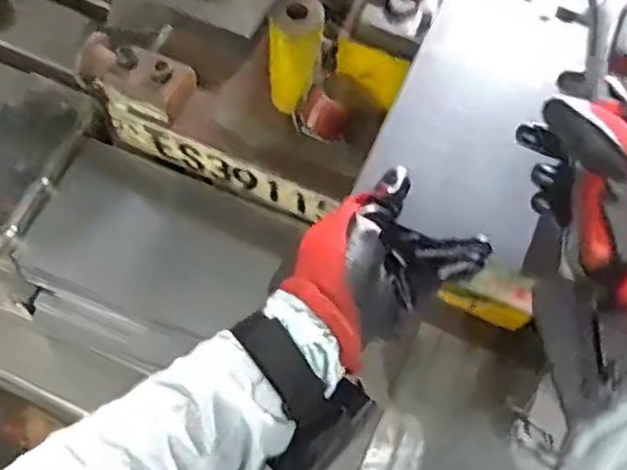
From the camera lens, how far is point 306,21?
49.9 cm

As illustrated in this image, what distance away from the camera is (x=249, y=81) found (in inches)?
22.61

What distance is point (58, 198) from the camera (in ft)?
1.816

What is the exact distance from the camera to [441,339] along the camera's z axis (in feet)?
2.032

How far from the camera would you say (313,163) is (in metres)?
0.595

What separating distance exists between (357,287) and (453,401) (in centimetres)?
26.1

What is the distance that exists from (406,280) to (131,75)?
0.281 m

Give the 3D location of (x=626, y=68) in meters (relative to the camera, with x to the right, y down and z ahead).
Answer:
(0.238, -0.126, 0.511)

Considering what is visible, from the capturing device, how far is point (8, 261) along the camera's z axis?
1.761 ft

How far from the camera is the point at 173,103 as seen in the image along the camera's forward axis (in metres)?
0.551

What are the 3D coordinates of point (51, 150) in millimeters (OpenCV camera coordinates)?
(-208, -67, 537)

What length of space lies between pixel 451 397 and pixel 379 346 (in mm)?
79

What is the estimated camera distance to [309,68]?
0.524 m

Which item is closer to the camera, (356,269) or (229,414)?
(229,414)

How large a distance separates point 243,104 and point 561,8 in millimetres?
267

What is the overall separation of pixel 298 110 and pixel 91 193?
0.184 metres

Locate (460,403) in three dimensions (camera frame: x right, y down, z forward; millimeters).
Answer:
(133, 152, 603)

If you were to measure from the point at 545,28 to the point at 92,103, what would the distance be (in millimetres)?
374

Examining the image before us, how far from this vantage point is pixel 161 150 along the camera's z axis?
58.2cm
